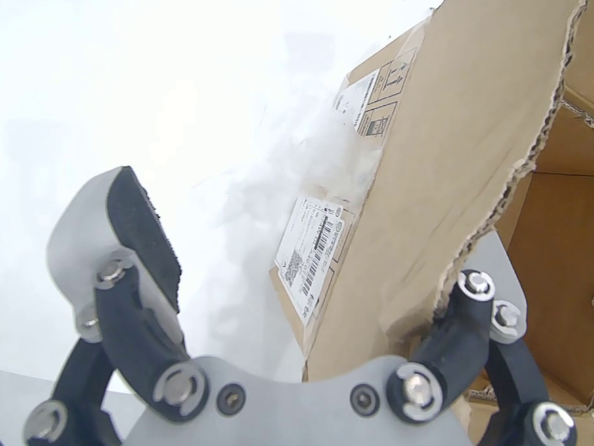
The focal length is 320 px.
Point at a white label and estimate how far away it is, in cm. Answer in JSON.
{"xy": [314, 231], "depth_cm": 25.0}
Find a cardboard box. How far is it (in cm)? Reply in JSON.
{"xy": [539, 65], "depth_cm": 8.1}
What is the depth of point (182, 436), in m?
0.055
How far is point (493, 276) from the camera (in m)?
0.087
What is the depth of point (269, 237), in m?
0.336
